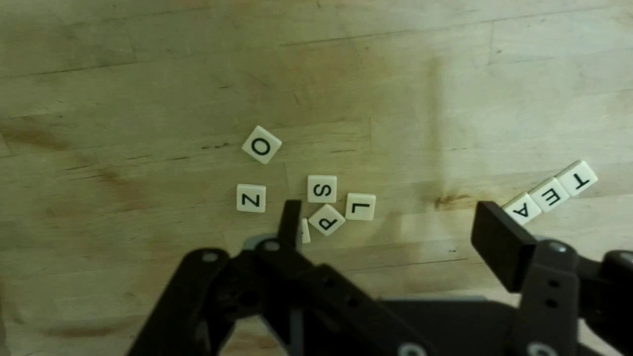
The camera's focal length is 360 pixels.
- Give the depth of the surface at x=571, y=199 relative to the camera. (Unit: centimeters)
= 24.1
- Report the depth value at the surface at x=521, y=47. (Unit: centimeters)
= 20.2
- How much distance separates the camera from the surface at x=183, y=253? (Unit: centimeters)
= 26.4
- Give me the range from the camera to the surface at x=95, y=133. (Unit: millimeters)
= 226
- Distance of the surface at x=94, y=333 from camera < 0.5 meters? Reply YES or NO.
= YES.
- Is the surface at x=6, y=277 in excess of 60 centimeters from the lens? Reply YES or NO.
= NO.
